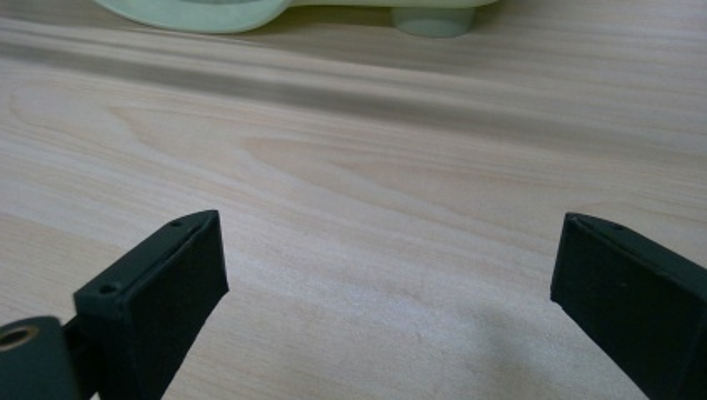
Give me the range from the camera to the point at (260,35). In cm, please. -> 21.7
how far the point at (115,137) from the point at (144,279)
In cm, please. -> 15.5
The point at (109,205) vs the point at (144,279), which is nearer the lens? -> point at (144,279)
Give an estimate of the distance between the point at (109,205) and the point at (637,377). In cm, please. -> 19.2
